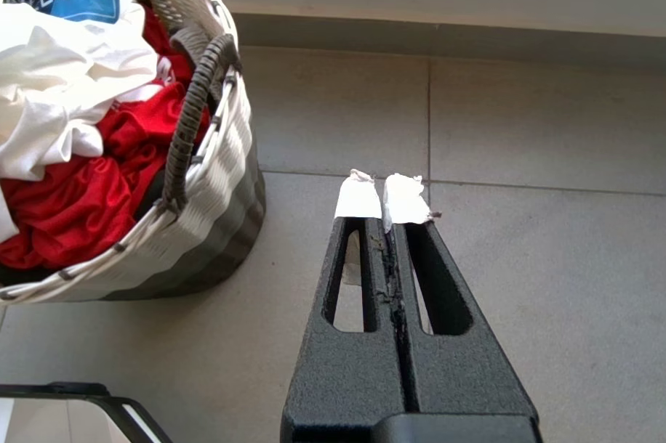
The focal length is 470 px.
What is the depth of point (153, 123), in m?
0.369
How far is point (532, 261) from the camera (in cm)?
63.0
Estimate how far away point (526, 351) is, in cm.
59.5
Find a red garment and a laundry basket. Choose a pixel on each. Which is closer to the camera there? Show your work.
Red garment: pixel (70, 209), depth: about 32.6 cm
Laundry basket: pixel (183, 249), depth: about 42.4 cm
Comparison: 32.6 < 42.4
Closer to the camera: red garment
